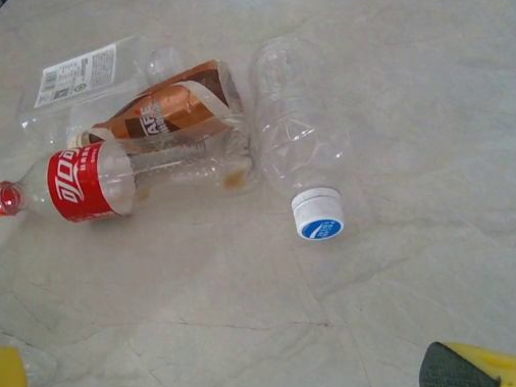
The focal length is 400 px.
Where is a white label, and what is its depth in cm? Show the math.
Pixel: (91, 70)
Endpoints: (39, 90), (115, 62)
Apparent size = √((115 − 39)² + (90 − 62)²) = 81 px
Actual size ≈ 8.3 cm
Depth = focal length × actual size / apparent size = 400 × 8.3 / 81 = 41.0 cm
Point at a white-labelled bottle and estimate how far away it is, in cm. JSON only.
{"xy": [304, 147], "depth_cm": 26.1}
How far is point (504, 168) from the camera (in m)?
0.27
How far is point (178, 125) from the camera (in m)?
0.32
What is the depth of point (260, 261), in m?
0.29
